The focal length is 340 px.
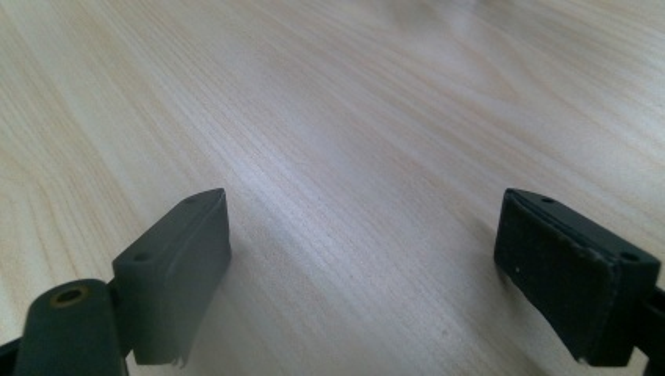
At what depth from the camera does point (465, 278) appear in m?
0.10

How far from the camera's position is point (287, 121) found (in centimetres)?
13.0

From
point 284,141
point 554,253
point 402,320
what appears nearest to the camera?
point 554,253

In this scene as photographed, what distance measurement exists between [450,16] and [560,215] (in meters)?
0.12

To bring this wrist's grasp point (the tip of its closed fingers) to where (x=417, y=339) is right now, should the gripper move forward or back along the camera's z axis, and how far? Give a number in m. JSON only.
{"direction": "back", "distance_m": 0.018}

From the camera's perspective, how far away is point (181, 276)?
2.61 inches

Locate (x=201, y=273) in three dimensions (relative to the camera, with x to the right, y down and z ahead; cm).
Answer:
(-2.9, 1.9, 7.5)

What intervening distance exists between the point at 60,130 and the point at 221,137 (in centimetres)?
6.3

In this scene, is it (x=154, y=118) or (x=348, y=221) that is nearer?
(x=348, y=221)

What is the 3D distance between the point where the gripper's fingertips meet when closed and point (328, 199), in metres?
0.01

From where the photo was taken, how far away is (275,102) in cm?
13.4

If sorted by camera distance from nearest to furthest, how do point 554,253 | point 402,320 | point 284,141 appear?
point 554,253 → point 402,320 → point 284,141

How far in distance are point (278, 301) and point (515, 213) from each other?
0.07 meters

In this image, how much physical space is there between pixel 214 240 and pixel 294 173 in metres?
0.04

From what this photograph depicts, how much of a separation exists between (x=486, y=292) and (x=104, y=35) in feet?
0.62

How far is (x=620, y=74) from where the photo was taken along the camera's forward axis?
140mm

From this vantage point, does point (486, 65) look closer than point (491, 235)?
No

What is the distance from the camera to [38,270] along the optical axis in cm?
10.4

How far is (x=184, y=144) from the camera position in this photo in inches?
4.94

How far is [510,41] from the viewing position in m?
0.15

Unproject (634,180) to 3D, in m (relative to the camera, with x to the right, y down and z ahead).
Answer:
(0.104, -0.002, 0.117)

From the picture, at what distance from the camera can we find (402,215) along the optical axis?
0.365 feet

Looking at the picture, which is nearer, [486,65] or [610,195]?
[610,195]

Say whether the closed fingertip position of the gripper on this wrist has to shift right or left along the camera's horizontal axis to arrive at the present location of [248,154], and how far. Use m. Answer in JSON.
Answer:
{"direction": "left", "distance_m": 0.039}

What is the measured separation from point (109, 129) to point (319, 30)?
0.10 metres

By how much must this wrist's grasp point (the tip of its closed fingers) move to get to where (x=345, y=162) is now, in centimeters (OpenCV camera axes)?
(-0.4, -1.6, 0.9)

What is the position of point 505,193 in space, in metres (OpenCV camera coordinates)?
(0.044, 0.001, 0.085)
